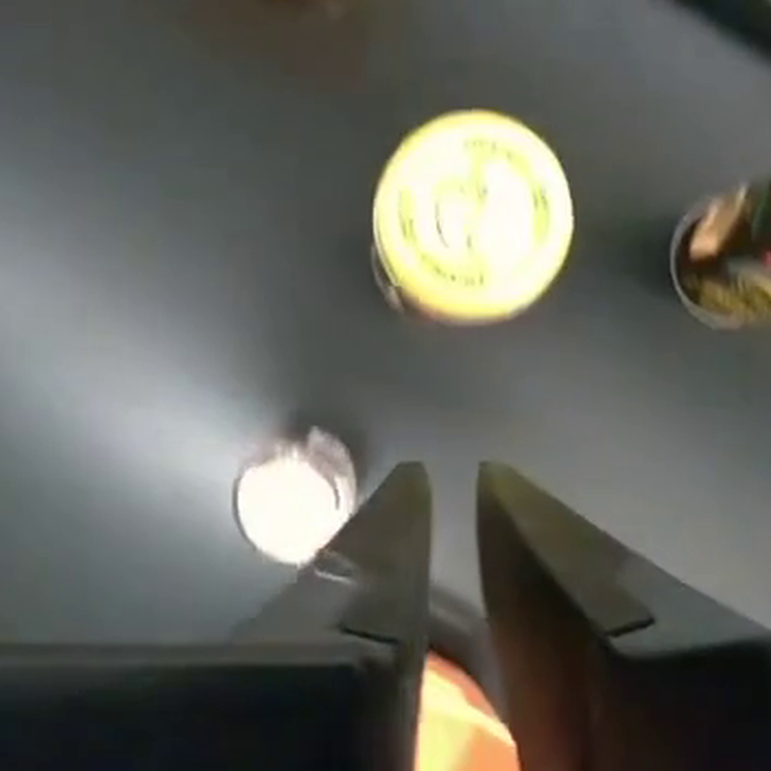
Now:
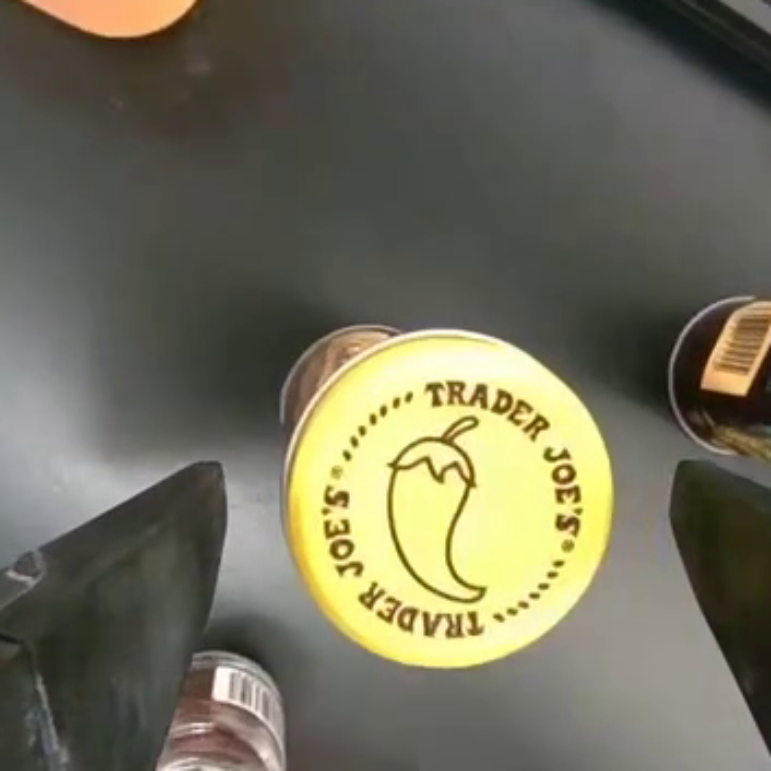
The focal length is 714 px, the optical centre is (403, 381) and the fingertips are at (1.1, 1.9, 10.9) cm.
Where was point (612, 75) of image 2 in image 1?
[642, 38]
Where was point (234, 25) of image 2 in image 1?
out of view
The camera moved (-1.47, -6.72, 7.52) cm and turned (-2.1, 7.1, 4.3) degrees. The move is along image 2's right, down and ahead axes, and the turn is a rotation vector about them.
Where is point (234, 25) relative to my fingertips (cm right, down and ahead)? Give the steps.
Same point in image 1: out of view, so can't triangulate
Depth by eye ≈ 19.3 cm
Right of the camera = (x − centre x) × depth ÷ focal length = (234 − 403) × 19.3 ÷ 714 = -4.6 cm
Down from the camera = (y − centre y) × depth ÷ focal length = (25 − 381) × 19.3 ÷ 714 = -9.6 cm
Offset = (right, down, depth) − fingertips = (-4.6, -9.6, 19.3) − (1.1, 1.9, 10.9) = (-5.7, -11.5, 8.4) cm
Between the fingers? no
